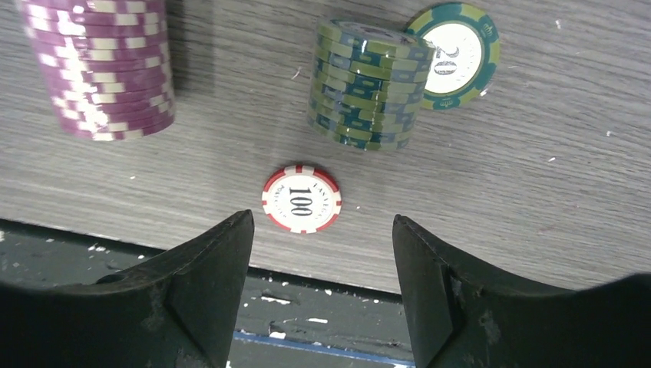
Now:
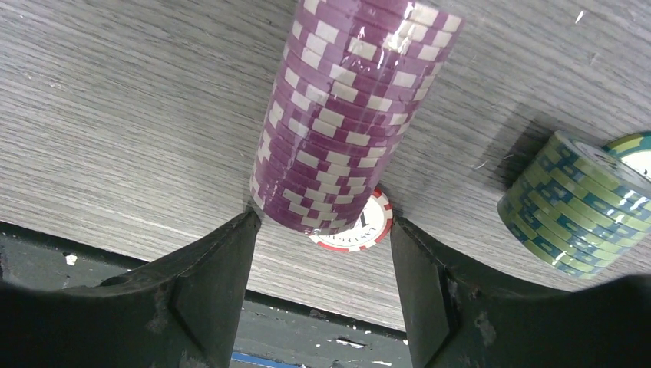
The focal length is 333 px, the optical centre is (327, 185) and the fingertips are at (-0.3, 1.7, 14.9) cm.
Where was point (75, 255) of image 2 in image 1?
[2, 230]
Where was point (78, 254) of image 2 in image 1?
[4, 229]
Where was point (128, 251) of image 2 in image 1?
[40, 220]
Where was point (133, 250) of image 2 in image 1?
[43, 218]
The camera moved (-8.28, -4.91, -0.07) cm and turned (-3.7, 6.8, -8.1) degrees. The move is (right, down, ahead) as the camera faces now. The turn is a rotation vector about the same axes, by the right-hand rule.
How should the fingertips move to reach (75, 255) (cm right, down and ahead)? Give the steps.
In image 1: (2, 230)
Lens distortion: small
With the camera's turn undone = (2, 230) rotated by (3.7, -6.8, 8.1) degrees = (-87, 158)
Disparity in x = -87 − 75 = -162 px
Pixels from centre = -87 − 327 = -414 px
Depth = (focal length × move right − pixels from centre × move ahead) / disparity = (333 × (-8.28) − (-414) × (-0.07)) / (-162) = (-2757.24 − 28.98) / (-162) = -2786.22 / (-162) = 17.2 cm
Right of the camera ≈ -13.2 cm
Down from the camera ≈ 3.7 cm
Offset = (right, down, depth) − fingertips = (-13.2, 3.7, 17.2) − (-0.3, 1.7, 14.9) = (-12.9, 2.0, 2.3) cm
Between the fingers? no
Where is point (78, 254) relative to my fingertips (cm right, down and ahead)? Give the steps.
In image 1: (4, 229)
Lens distortion: small
With the camera's turn undone = (4, 229) rotated by (3.7, -6.8, 8.1) degrees = (-84, 157)
Disparity in x = -84 − 78 = -162 px
Pixels from centre = -84 − 327 = -411 px
Depth = (focal length × move right − pixels from centre × move ahead) / disparity = (333 × (-8.28) − (-411) × (-0.07)) / (-162) = (-2757.24 − 28.77) / (-162) = -2786.01 / (-162) = 17.2 cm
Right of the camera = (x − centre x) × depth / focal length = (78 − 327) × 17.2 / 333 = -12.9 cm
Down from the camera = (y − centre y) × depth / focal length = (254 − 185) × 17.2 / 333 = 3.6 cm
Offset = (right, down, depth) − fingertips = (-12.9, 3.6, 17.2) − (-0.3, 1.7, 14.9) = (-12.6, 1.9, 2.3) cm
Between the fingers? no
